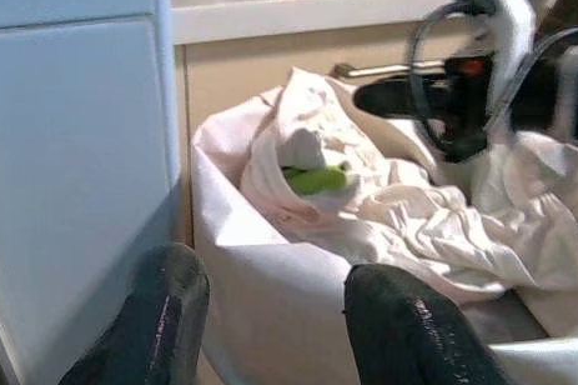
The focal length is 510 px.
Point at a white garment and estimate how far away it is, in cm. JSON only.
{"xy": [392, 218], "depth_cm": 46.1}
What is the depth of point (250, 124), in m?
0.443
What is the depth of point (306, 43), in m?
0.606
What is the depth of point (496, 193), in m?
0.487
